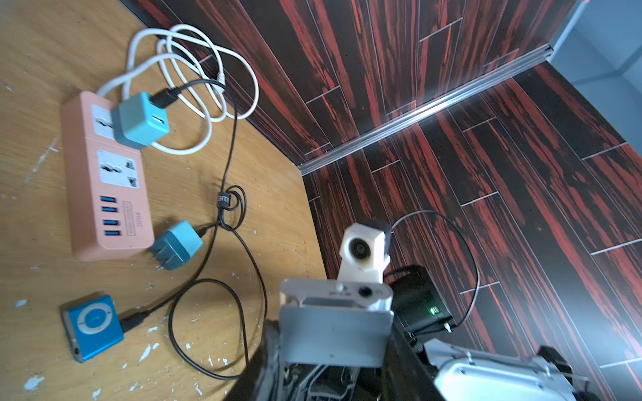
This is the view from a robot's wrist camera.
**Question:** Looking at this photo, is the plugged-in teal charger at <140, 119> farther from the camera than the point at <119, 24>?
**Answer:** no

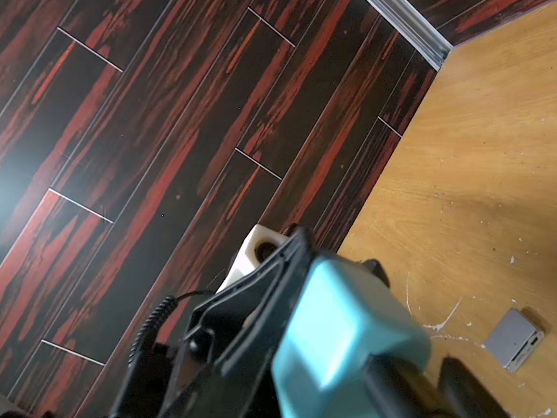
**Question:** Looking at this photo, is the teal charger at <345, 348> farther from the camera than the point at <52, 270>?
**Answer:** no

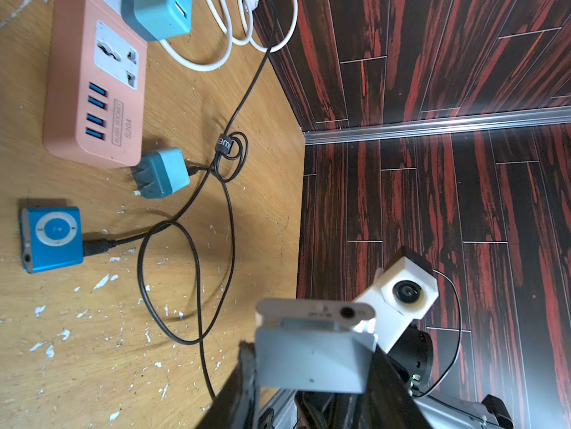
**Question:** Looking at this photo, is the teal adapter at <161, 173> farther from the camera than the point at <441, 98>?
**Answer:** no

